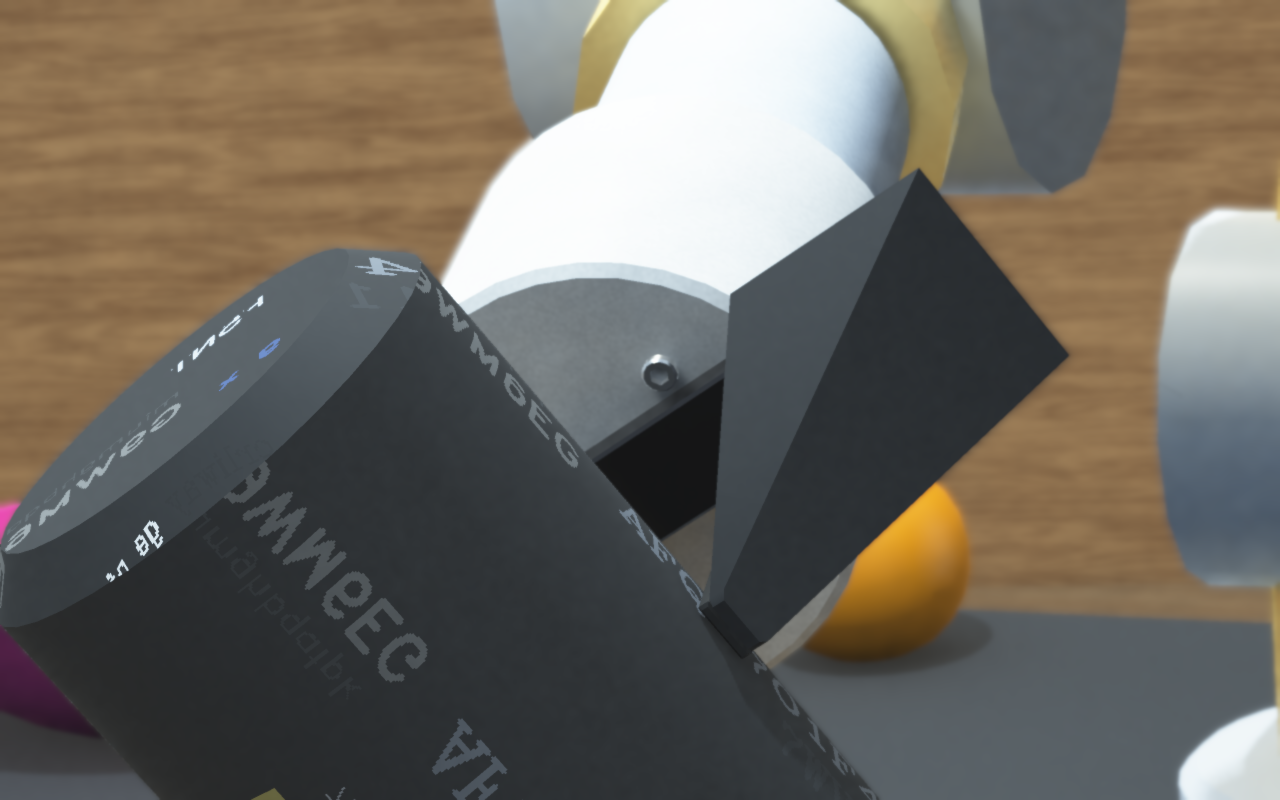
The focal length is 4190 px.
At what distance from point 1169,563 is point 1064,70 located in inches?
143.79

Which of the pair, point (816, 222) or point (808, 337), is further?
point (816, 222)

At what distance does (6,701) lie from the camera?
1.129m

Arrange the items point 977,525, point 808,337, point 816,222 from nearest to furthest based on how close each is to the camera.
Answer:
point 808,337, point 816,222, point 977,525

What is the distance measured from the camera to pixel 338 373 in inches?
18.53

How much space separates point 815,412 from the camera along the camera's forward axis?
51.6cm

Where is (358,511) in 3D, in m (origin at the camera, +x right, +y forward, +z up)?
(-0.032, 0.469, -0.012)

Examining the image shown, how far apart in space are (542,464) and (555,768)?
0.117 feet

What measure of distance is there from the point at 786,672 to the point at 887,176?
515mm

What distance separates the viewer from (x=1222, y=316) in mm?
900

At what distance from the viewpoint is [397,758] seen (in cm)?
47.4

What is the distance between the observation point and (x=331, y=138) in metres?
4.453

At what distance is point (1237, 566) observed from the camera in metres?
0.916

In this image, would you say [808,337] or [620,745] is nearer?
[620,745]

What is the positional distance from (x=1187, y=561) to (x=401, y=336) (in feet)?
1.536

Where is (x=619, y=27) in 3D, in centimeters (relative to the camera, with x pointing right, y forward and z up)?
(-0.3, 69.3, 6.2)

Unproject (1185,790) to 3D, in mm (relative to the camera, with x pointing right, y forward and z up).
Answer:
(122, 937, -87)

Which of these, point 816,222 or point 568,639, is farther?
point 816,222

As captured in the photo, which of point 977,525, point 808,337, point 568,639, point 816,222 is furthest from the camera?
point 977,525

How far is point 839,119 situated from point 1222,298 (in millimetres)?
271

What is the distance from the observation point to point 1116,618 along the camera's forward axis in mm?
1192

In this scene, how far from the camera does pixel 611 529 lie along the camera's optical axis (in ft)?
1.614

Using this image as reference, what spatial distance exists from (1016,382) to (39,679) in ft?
2.007
